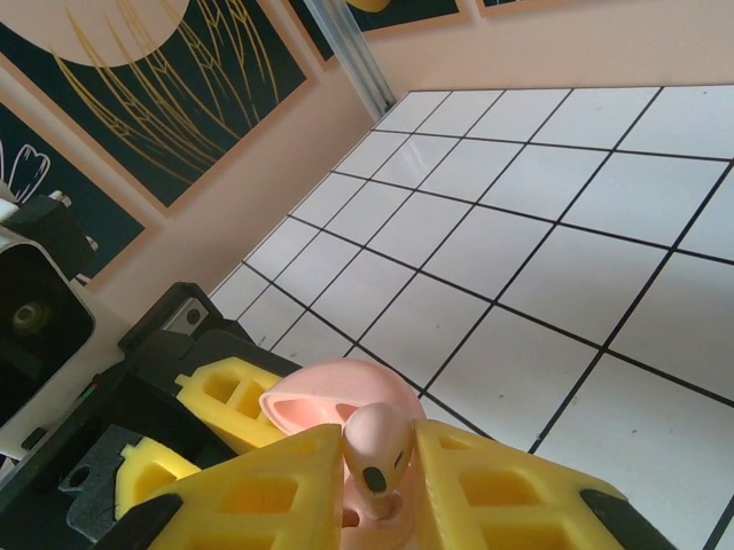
(1) Which is at less depth: the spot at [682, 273] or the rounded pale pink earbud @ [377, 453]?
a) the rounded pale pink earbud @ [377, 453]
b) the spot at [682, 273]
Solution: a
(2) From this vantage point, how far off is the spot at [510, 134]?
a) 0.543 m
b) 0.245 m
c) 0.364 m
d) 0.164 m
Solution: a
(3) Which is at less depth: the spot at [92, 96] or the spot at [254, 42]?
a) the spot at [254, 42]
b) the spot at [92, 96]
Solution: b
(4) Along the viewing direction, how far away is the spot at [459, 169]?
a) 0.373 m
b) 0.551 m
c) 0.814 m
Solution: b
(5) Estimate the camera's range to the spot at [729, 236].
a) 0.144 m
b) 0.328 m
c) 0.495 m
d) 0.217 m
Solution: b
(6) How much distance separates the camera from the spot at [281, 165]?
a) 0.754 m
b) 2.473 m
c) 1.365 m
Solution: a
(7) Could you tell me how far apart the spot at [510, 134] and the rounded pale pink earbud @ [377, 453] really are?
a) 0.305 m
b) 0.535 m
Solution: b
